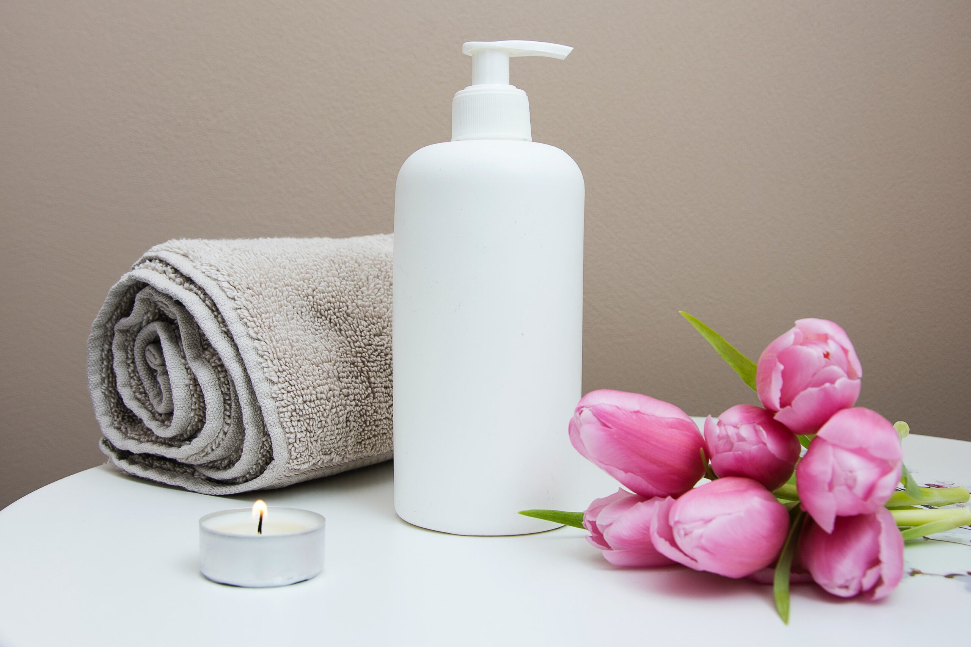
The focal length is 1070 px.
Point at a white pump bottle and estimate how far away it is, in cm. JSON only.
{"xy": [486, 312], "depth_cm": 39.2}
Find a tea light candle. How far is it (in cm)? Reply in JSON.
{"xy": [261, 546], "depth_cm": 34.4}
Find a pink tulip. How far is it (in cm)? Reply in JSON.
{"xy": [721, 528], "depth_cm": 32.0}
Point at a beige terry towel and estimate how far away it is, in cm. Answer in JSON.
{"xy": [248, 363], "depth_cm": 42.3}
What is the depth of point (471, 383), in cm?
39.3
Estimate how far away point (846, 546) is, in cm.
32.3
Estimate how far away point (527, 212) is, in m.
0.391
